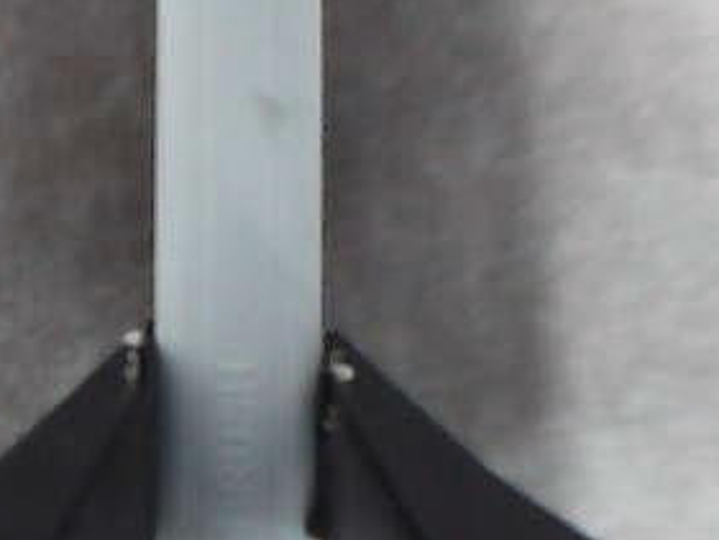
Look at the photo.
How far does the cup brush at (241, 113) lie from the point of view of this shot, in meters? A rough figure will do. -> 0.12 meters
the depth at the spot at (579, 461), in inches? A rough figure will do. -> 6 inches
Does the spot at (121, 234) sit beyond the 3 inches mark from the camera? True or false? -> true
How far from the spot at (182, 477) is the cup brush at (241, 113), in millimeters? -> 37 millimeters
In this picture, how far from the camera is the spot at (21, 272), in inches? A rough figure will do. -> 5 inches
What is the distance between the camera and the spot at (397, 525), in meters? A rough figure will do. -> 0.10 meters
